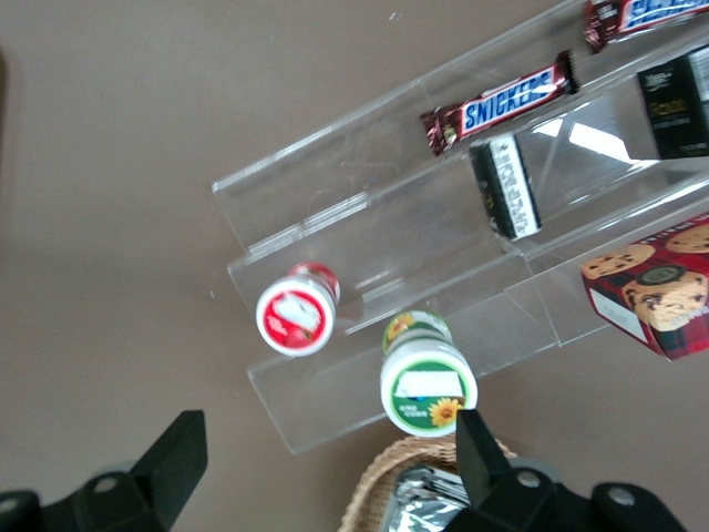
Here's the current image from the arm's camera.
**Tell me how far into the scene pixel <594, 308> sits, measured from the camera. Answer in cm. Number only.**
30.5

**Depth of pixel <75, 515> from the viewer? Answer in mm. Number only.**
88

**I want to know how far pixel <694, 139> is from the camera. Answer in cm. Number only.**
30.2

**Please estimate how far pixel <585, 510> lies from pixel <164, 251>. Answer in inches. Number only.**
18.6

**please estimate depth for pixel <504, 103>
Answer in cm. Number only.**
38.0

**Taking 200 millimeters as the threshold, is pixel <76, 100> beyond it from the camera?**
Yes

